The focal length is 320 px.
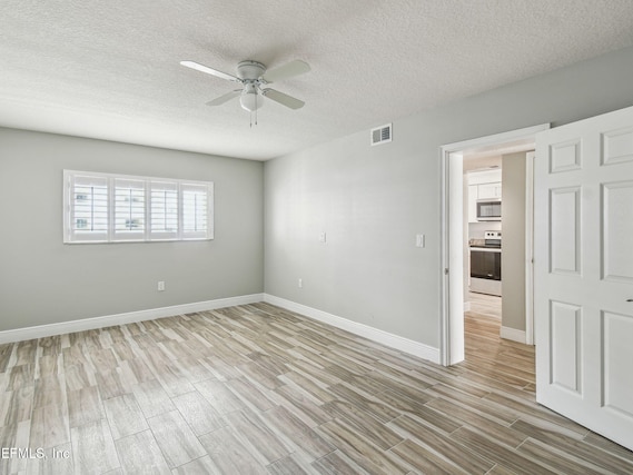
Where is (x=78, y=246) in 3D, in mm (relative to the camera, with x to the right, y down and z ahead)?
(-3238, 120, 4165)

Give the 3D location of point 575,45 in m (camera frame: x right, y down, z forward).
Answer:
(1.74, -1.30, 2.22)

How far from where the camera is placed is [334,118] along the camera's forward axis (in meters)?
3.61

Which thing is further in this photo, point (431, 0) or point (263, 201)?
point (263, 201)

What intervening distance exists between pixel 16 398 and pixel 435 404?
11.2 ft

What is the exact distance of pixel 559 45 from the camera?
221cm

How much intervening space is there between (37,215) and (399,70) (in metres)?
4.56

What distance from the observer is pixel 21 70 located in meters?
2.37

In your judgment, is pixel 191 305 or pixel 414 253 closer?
pixel 414 253

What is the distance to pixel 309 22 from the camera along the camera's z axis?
6.23ft

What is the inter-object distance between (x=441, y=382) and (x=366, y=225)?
192 centimetres

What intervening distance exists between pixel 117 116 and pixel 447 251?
12.5 feet

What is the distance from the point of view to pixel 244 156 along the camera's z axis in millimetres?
5479

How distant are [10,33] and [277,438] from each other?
123 inches

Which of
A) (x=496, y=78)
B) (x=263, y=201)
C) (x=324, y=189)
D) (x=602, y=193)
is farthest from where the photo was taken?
(x=263, y=201)

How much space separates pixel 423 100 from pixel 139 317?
15.5 ft

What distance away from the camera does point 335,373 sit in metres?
3.06

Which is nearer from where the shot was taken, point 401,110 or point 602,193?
point 602,193

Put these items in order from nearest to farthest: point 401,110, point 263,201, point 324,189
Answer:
1. point 401,110
2. point 324,189
3. point 263,201

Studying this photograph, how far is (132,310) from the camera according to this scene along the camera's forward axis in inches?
181

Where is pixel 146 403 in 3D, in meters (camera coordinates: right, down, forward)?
(-1.38, 1.34, 2.50)

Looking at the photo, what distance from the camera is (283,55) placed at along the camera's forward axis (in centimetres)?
225

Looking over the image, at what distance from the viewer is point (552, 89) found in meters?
2.58
